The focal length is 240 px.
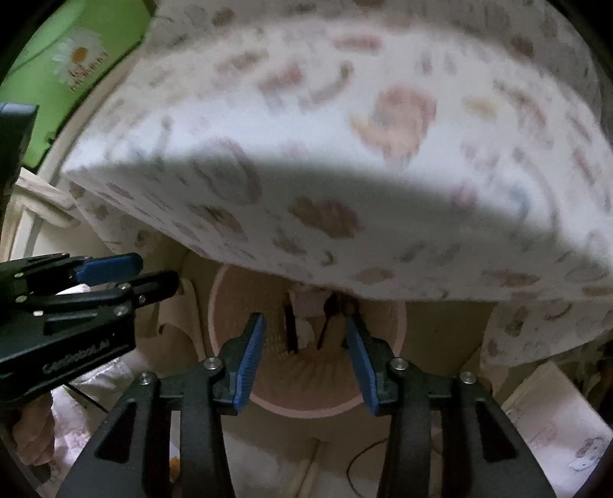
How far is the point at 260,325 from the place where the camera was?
0.364 ft

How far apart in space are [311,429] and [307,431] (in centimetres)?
1.1

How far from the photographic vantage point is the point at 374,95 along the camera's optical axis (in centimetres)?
7.4

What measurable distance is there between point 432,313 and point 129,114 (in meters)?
0.556

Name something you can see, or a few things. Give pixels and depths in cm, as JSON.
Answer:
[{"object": "pink bin", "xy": [306, 408], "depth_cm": 23.7}, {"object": "mattress", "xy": [345, 172], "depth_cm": 6.8}]

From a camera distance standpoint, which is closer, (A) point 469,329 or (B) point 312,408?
(B) point 312,408

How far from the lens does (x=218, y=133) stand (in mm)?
83

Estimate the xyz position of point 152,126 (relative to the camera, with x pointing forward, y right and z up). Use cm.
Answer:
(10.1, -9.1, 7.8)

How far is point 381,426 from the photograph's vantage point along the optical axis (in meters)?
0.384

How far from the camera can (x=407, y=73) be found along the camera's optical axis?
7.7 cm

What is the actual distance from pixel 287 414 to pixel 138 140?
0.975ft

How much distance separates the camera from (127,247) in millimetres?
323

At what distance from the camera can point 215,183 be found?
0.302ft

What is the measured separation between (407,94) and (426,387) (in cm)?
11.1

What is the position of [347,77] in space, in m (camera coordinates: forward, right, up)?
(0.081, 0.018, 0.080)

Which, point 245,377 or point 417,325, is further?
point 417,325

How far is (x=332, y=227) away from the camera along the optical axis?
0.099 meters

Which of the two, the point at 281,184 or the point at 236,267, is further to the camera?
the point at 236,267
